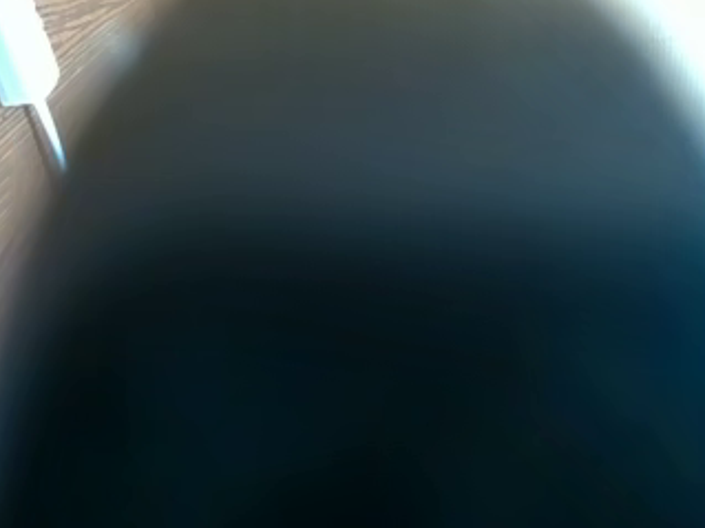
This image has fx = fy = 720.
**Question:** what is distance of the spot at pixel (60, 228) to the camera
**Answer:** 59.1 centimetres or so.

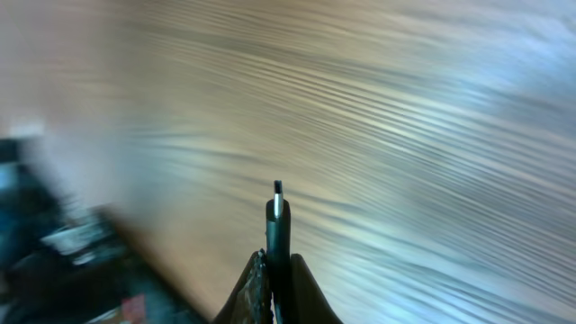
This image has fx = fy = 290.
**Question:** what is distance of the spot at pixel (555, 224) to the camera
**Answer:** 13.7 centimetres or so.

